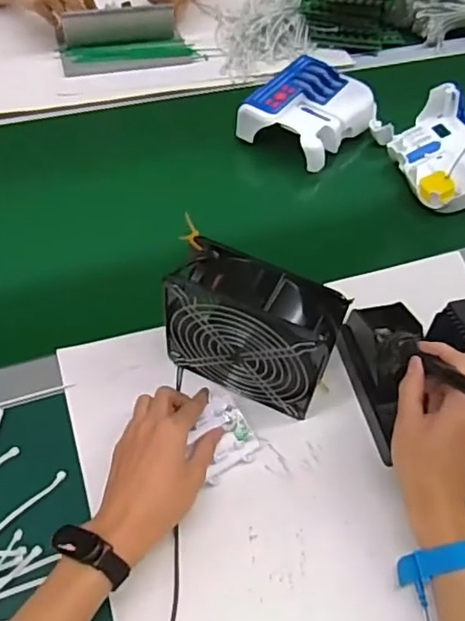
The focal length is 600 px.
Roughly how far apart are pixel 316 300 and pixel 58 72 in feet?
2.016

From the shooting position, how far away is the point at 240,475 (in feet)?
1.792

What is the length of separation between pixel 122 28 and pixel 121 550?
0.786 meters

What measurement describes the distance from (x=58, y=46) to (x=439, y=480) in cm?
82.5

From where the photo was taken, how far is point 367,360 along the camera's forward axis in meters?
0.592

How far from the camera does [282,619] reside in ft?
1.583

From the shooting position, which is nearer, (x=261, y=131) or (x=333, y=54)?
(x=261, y=131)

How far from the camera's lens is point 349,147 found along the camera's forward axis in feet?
2.735

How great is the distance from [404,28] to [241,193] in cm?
47.6

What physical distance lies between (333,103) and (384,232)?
0.191 meters

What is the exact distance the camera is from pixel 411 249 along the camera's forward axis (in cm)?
82.8

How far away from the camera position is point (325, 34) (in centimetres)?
98.6

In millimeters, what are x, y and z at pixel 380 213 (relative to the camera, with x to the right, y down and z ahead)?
(205, -134, 812)

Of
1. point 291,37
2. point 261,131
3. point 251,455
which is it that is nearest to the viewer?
point 251,455

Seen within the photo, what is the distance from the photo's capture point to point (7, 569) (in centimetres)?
48.3

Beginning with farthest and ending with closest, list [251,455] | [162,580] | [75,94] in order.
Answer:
1. [75,94]
2. [251,455]
3. [162,580]

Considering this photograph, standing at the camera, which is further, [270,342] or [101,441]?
[101,441]

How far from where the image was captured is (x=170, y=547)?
507 mm

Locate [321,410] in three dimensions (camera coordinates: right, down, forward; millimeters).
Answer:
(89, 98, 592)

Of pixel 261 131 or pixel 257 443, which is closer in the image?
pixel 257 443

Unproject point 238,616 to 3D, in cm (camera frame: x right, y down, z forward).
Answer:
(0.6, 24.3, 48.2)

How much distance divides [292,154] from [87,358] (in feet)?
1.286

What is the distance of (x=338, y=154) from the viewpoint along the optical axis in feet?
2.691
